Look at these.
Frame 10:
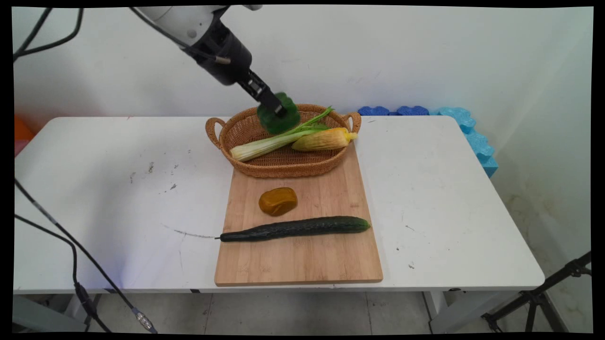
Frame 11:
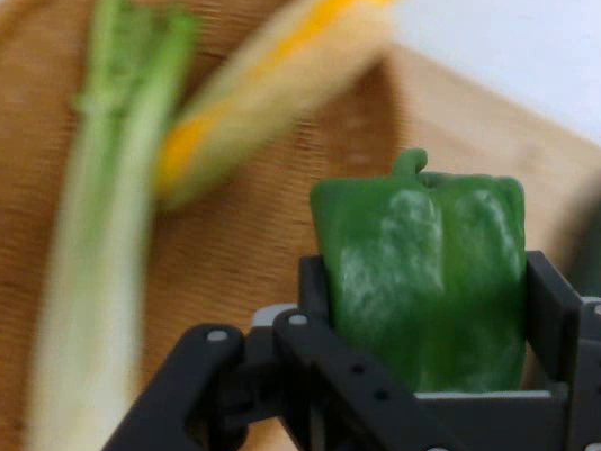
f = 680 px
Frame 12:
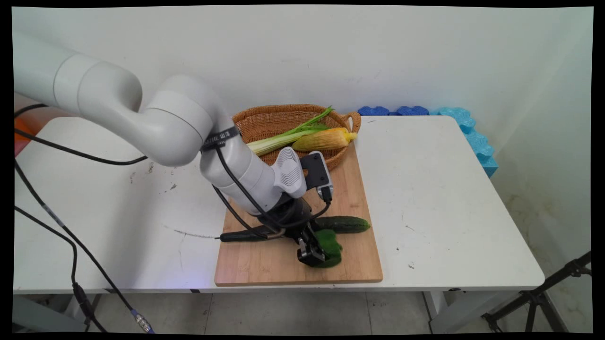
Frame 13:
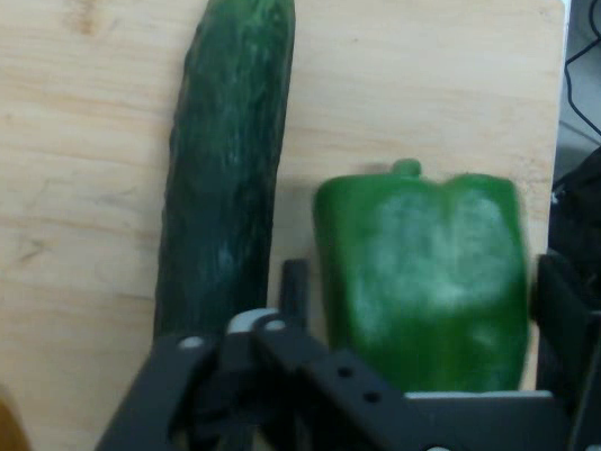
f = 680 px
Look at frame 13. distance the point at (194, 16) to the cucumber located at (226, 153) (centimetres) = 7.7
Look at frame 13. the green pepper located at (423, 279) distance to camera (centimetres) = 18.3
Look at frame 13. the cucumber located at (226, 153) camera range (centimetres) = 23.3
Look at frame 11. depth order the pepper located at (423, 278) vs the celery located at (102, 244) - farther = celery
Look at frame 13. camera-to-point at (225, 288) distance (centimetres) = 22.4
